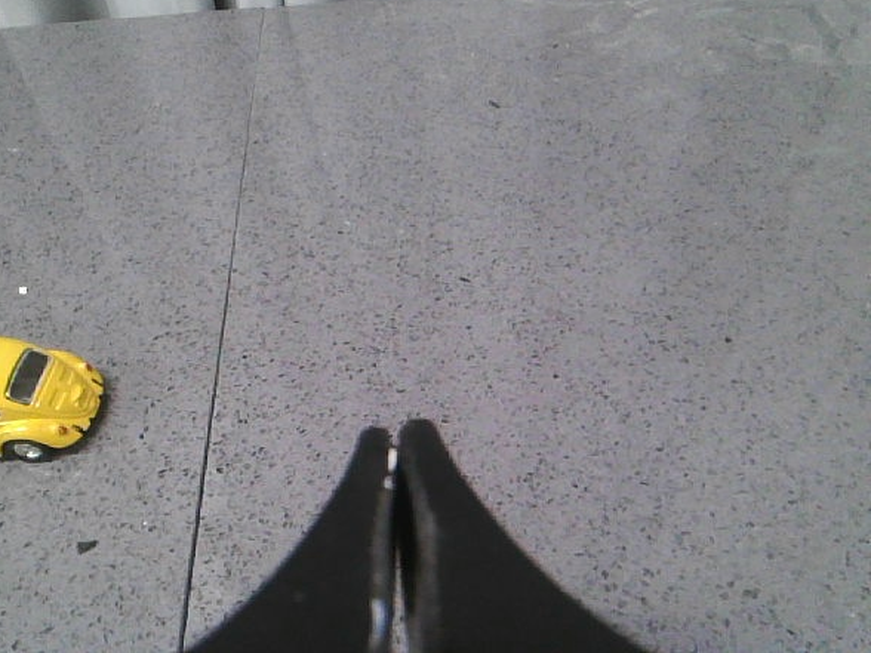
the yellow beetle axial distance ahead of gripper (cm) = 16
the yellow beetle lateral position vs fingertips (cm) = left: 16
